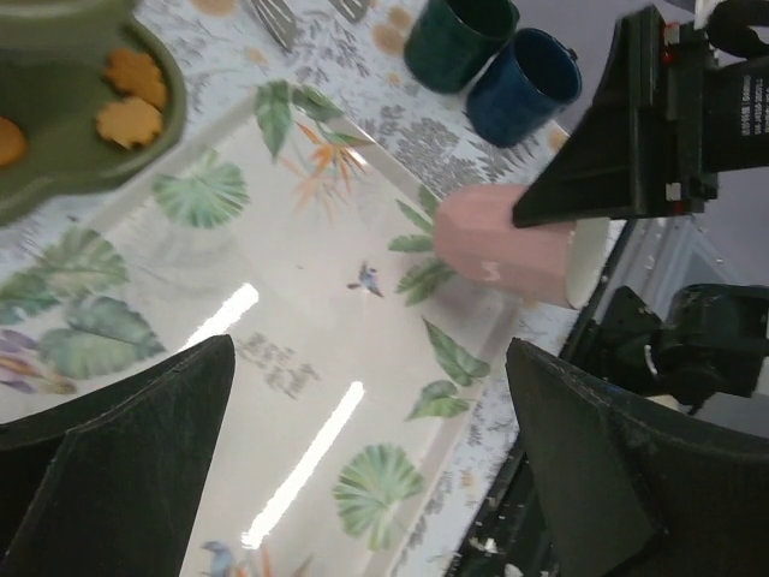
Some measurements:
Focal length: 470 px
[request] With pixel x increasing to the right, is the image centre's x minus the pink mug's x-coordinate positive or negative?
[reply] Negative
[request] Which direction, right or left, would you tug the pink mug to get it nearer the middle of the image?
[reply] Left
